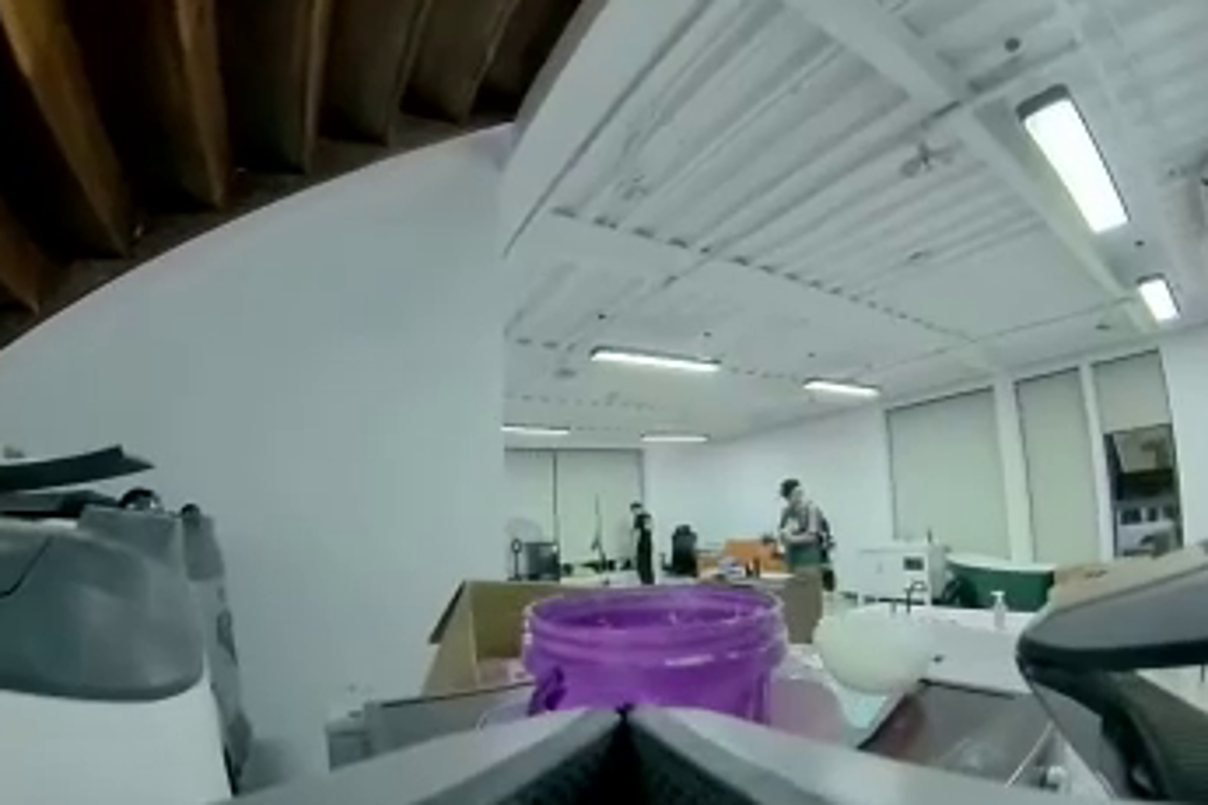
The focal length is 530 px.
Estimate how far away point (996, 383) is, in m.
4.68
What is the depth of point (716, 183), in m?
2.34
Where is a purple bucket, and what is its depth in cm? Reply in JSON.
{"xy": [604, 649], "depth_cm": 26.3}
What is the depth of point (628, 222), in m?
2.65
